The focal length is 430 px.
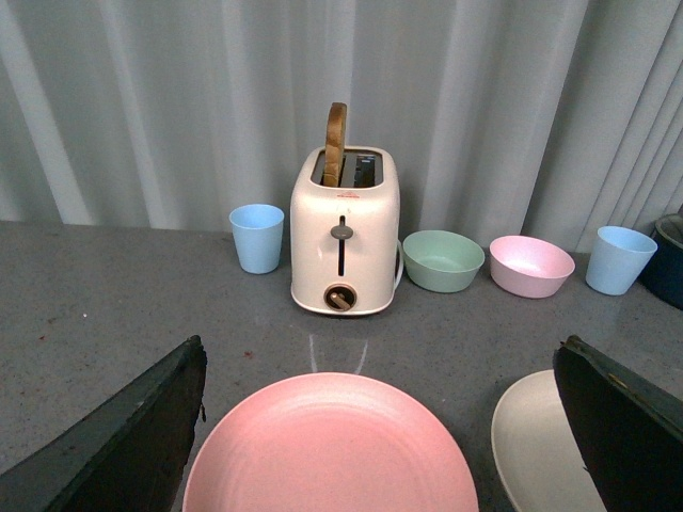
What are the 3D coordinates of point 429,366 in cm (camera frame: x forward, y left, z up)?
(48.8, -10.1, -11.9)

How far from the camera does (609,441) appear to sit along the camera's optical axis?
3.23 inches

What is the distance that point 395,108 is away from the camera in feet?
2.15

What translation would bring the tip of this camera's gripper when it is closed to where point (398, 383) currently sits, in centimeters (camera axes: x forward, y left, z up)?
(36.4, -5.4, -11.1)

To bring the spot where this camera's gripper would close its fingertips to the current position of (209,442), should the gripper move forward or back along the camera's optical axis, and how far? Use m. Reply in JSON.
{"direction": "forward", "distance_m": 0.266}

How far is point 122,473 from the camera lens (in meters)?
0.07

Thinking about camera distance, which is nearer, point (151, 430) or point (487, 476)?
point (151, 430)

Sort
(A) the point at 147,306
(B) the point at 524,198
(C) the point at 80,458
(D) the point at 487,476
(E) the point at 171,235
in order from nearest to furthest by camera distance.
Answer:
1. (C) the point at 80,458
2. (D) the point at 487,476
3. (A) the point at 147,306
4. (B) the point at 524,198
5. (E) the point at 171,235

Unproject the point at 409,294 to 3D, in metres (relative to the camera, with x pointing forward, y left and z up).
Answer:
(0.605, -0.097, -0.046)

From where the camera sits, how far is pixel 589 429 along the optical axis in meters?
0.09

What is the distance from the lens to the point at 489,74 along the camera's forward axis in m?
0.61

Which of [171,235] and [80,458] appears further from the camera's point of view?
[171,235]

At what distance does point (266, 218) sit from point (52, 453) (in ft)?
1.98

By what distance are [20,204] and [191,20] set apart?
1.543 feet

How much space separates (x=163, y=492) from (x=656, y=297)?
0.73 meters

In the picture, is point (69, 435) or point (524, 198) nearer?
point (69, 435)

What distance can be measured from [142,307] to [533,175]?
0.60 meters

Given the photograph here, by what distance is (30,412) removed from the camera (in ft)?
1.36

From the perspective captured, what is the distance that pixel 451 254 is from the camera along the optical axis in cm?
67.7

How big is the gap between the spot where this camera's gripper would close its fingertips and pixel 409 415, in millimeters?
339

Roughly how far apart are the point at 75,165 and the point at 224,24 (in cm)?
34.9

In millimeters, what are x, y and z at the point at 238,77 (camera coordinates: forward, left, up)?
(598, 145, 261)

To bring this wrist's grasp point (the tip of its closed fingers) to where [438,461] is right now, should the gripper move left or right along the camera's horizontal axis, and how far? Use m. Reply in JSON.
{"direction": "right", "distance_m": 0.077}

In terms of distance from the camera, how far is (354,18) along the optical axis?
563 mm

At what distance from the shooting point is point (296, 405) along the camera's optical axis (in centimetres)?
42.9

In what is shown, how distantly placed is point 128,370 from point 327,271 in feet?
0.81

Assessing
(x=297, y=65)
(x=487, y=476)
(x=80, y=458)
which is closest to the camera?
(x=80, y=458)
